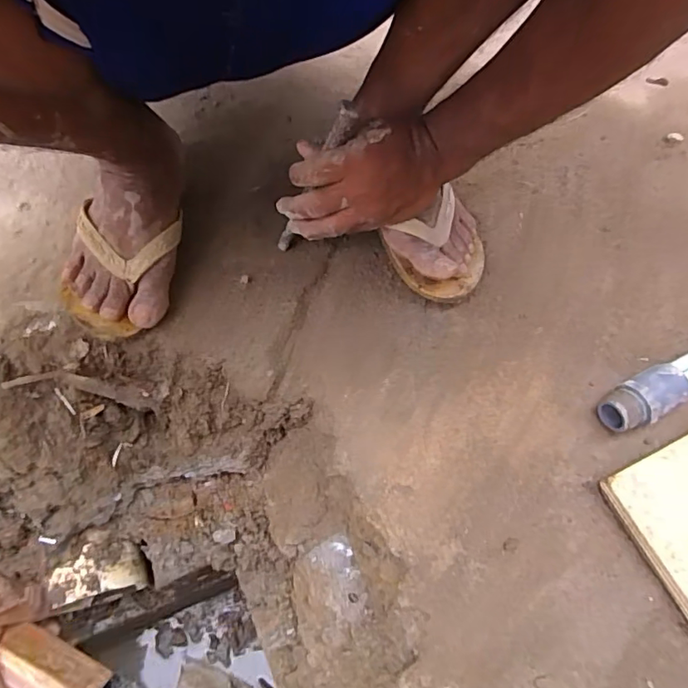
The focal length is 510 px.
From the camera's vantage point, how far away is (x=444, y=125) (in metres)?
0.421

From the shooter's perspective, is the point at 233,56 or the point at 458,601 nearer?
the point at 458,601

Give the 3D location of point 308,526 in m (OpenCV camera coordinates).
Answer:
(-0.034, 0.174, 0.490)

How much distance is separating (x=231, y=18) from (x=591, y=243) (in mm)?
419

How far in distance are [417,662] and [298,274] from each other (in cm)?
35.3

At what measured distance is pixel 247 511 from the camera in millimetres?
560

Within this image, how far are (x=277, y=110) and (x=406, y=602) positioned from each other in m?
0.550

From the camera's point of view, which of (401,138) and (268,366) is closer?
(401,138)

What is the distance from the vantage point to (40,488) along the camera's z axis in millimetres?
492

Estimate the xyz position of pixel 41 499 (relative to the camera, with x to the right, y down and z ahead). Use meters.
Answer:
(-0.290, 0.150, 0.495)

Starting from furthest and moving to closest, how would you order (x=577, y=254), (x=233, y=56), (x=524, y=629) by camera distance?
1. (x=577, y=254)
2. (x=233, y=56)
3. (x=524, y=629)

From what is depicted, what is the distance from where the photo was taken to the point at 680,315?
20.45 inches

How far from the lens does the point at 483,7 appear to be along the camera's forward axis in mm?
365

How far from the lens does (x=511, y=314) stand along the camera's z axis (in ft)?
1.672

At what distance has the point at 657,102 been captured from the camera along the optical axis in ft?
2.172

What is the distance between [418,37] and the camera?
15.94 inches

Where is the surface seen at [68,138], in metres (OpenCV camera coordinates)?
(-0.197, -0.147, 0.368)

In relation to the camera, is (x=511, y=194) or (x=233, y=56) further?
(x=511, y=194)

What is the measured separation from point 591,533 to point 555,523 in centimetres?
2.9

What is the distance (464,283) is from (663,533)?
0.263m

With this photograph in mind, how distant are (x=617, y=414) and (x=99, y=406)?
1.559ft

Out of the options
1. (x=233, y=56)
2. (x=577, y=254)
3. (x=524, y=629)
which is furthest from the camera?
(x=577, y=254)

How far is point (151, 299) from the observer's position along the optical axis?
1.543 ft
